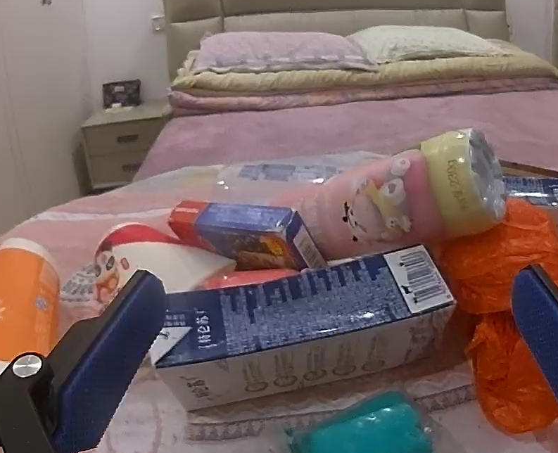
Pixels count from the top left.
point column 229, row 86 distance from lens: 1.5m
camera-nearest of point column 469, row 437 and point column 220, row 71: Point column 469, row 437
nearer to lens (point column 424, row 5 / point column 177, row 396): Point column 177, row 396
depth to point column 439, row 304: 0.2m
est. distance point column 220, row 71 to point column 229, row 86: 0.1m
